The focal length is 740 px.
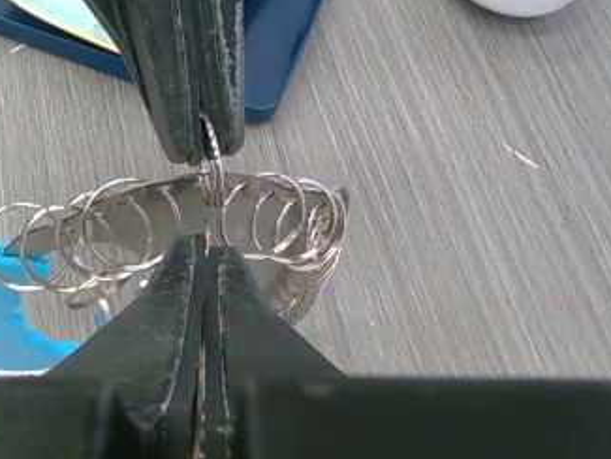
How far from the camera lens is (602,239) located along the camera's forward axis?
43.4cm

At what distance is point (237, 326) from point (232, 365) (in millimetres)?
14

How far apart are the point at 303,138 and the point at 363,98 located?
49 millimetres

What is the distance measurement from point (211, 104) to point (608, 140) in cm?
37.8

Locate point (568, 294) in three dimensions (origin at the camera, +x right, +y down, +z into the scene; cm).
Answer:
(13.8, 3.4, 41.3)

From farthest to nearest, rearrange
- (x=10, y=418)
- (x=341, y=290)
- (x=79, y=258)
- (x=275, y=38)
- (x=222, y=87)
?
(x=275, y=38) > (x=341, y=290) > (x=79, y=258) > (x=222, y=87) > (x=10, y=418)

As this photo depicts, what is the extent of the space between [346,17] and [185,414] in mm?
417

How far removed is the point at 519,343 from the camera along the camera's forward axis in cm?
39.4

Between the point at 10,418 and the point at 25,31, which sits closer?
the point at 10,418

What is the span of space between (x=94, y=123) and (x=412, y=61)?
19.7cm

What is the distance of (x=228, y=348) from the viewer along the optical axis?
0.090m

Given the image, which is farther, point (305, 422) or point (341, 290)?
point (341, 290)

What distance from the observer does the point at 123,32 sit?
0.513ft

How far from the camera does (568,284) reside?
416 millimetres

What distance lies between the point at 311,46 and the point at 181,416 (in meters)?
0.395

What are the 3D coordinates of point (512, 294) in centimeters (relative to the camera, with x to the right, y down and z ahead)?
(10.7, 3.3, 40.4)

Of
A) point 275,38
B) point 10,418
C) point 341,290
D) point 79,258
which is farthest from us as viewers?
point 275,38

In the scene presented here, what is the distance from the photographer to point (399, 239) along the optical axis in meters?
0.400

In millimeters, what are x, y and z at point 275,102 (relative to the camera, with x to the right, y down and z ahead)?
(-17, -69, 397)

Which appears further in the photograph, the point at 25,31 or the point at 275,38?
the point at 275,38

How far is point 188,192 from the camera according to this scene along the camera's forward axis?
181mm

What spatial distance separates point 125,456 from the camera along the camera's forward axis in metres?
0.044

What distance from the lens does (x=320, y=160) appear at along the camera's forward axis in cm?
40.8
